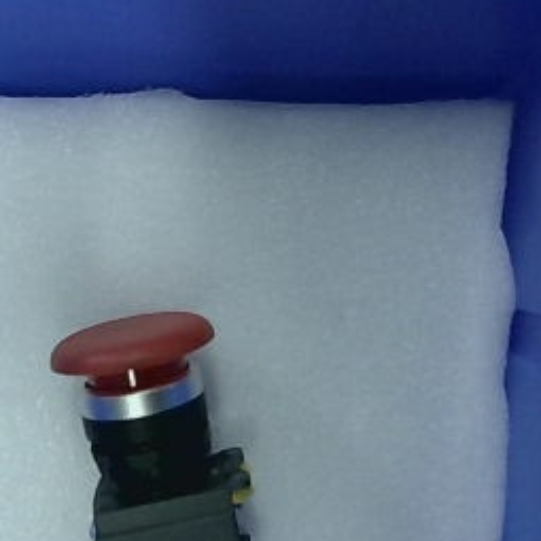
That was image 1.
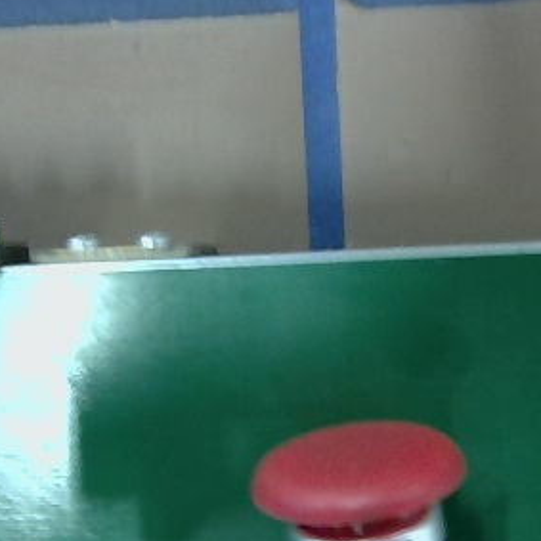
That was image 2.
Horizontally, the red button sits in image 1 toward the left.
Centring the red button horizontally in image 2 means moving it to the left.
